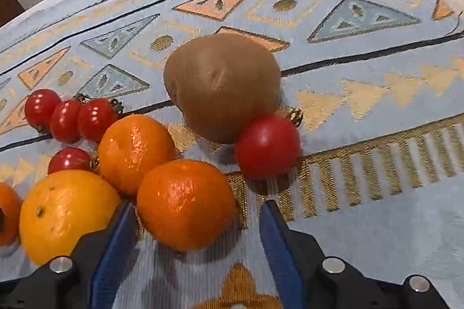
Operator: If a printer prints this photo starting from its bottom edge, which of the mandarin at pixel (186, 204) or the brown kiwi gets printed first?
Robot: The mandarin.
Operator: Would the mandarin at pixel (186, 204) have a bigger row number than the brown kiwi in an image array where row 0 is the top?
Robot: Yes.
